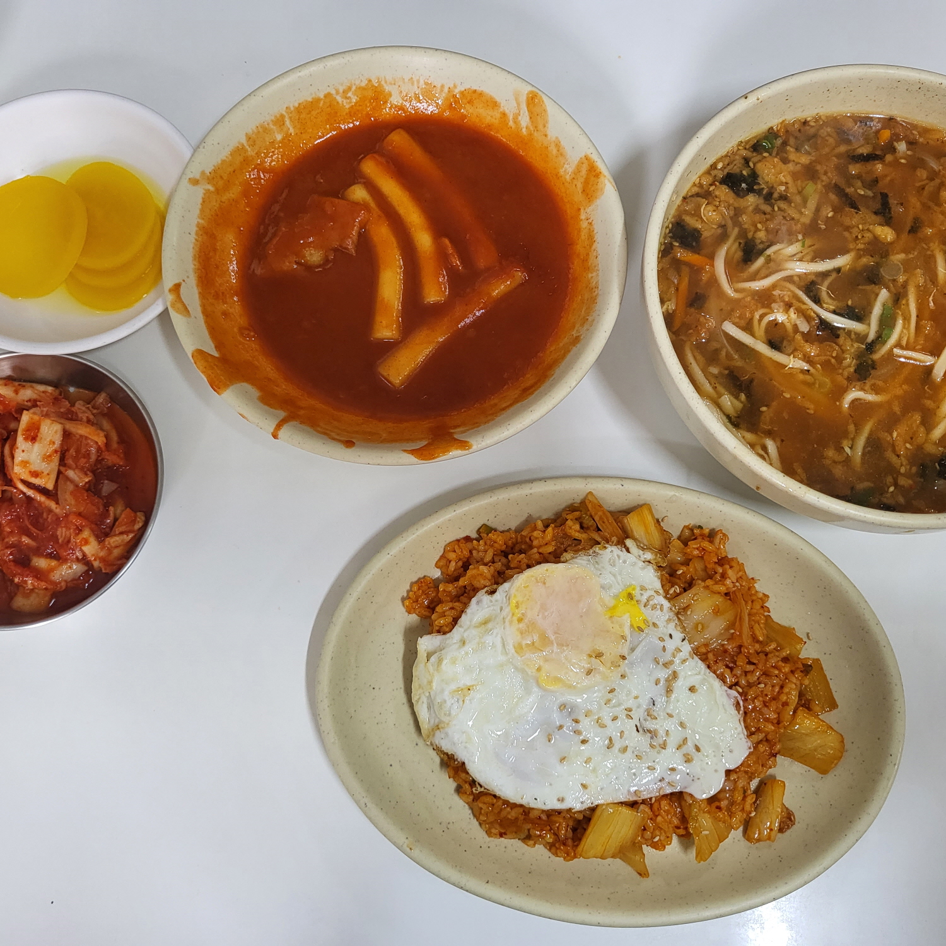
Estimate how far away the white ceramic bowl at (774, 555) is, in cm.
39.8
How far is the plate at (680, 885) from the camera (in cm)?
39.8
